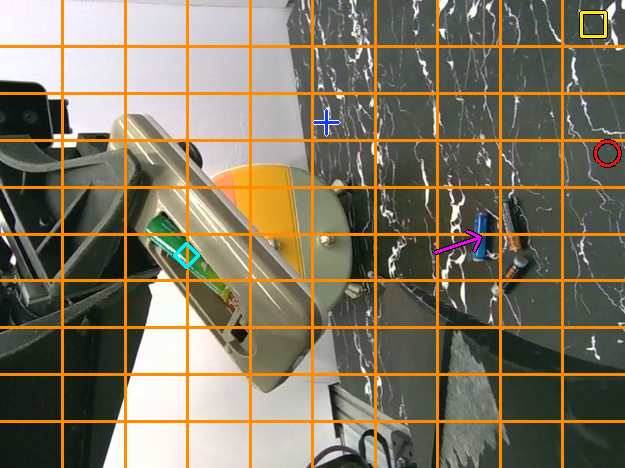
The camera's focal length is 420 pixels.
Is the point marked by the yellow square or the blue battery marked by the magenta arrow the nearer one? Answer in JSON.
{"estimate": "point marked by the yellow square"}
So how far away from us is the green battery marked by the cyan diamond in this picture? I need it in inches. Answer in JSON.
{"estimate_in": 6.2}
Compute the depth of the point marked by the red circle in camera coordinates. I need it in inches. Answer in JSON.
{"estimate_in": 10.9}
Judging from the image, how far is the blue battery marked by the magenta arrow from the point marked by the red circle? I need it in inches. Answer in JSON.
{"estimate_in": 4.9}
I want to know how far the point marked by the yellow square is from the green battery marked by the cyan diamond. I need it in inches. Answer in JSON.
{"estimate_in": 11.5}
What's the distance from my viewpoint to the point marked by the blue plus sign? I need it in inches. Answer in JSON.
{"estimate_in": 27.4}
